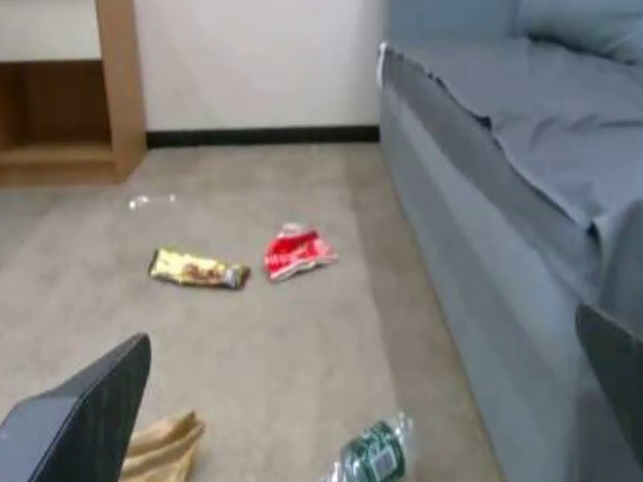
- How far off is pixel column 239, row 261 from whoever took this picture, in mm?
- about 1167 mm
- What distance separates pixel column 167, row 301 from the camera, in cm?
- about 103.1 cm
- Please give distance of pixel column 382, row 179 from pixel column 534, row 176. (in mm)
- about 1052 mm
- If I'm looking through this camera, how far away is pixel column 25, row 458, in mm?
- about 80 mm
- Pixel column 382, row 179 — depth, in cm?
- about 159.9 cm
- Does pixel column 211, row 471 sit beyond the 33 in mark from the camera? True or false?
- false
